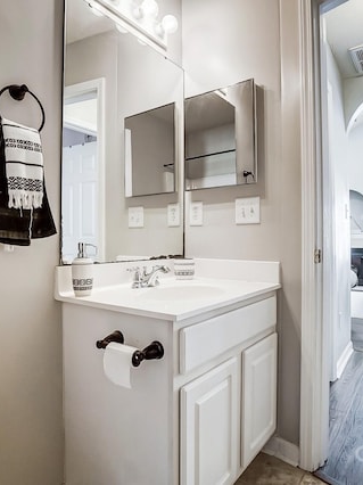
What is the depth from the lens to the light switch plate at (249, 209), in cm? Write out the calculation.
Edges: (247, 197), (247, 224)
Real span parallel to the image plane: about 14.0 cm
Apparent span = 224 - 197 = 27 px
Focal length: about 320 px
Depth = focal length * real span / apparent span = 320 * 14.0 / 27 = 165.9 cm
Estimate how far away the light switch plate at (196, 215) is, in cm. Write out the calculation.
Edges: (196, 201), (196, 226)
Real span parallel to the image plane: about 14.2 cm
Apparent span = 226 - 201 = 25 px
Depth = focal length * real span / apparent span = 320 * 14.2 / 25 = 181.8 cm
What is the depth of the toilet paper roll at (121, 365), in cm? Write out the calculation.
Edges: (120, 343), (120, 386)
Real span parallel to the image plane: about 13.2 cm
Apparent span = 386 - 343 = 43 px
Depth = focal length * real span / apparent span = 320 * 13.2 / 43 = 98.2 cm
